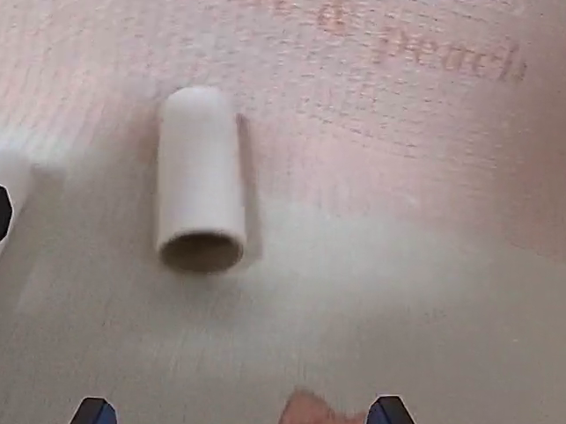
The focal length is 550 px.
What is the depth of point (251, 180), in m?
0.358
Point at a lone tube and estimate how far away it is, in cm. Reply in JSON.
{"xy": [199, 187], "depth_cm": 30.6}
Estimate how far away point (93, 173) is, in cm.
35.0
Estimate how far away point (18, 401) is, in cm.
25.2
